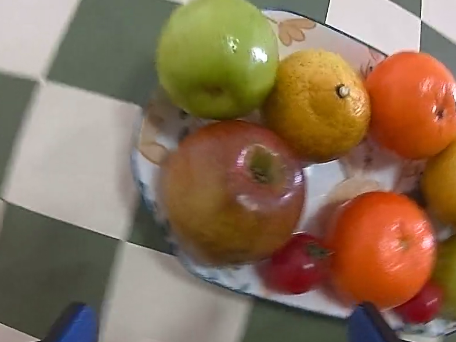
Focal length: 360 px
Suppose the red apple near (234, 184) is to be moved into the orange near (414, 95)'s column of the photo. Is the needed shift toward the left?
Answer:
no
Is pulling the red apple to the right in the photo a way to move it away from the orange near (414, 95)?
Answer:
no
